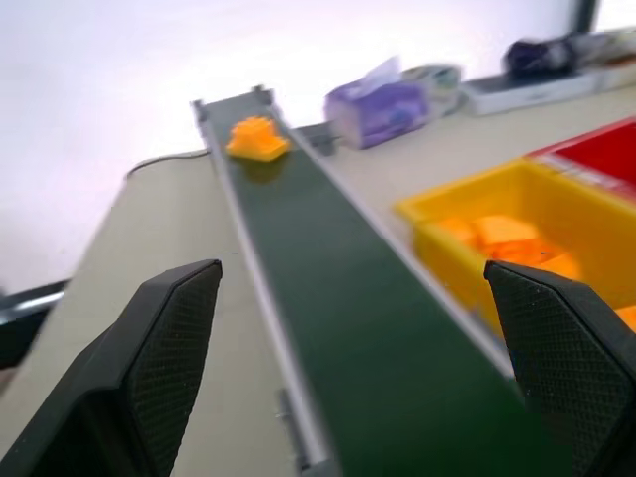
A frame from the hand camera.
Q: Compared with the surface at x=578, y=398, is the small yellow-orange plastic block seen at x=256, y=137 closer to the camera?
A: no
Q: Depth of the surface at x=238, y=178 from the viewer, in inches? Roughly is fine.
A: 14 in
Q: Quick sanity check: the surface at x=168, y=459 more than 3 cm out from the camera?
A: yes
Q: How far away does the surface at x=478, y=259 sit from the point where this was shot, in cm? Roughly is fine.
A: 21 cm
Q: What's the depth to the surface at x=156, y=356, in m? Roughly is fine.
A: 0.07 m
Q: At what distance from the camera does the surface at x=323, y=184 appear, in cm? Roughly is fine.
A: 33 cm
